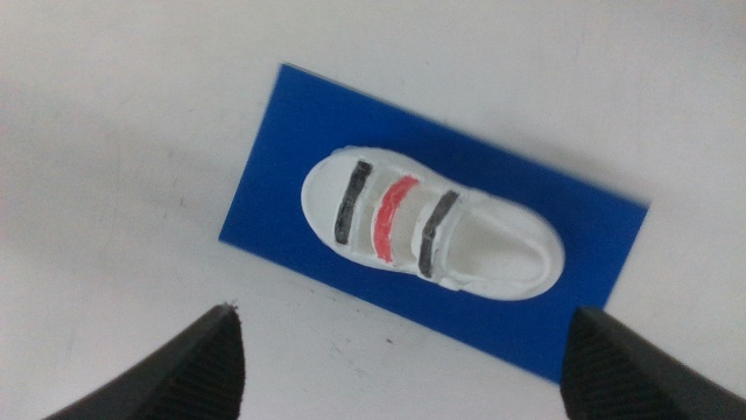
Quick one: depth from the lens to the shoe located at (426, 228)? I'd say 224mm.
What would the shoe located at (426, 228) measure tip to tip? It's about 128mm long.
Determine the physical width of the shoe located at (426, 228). Close to 45mm.
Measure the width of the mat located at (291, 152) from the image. About 94mm across.
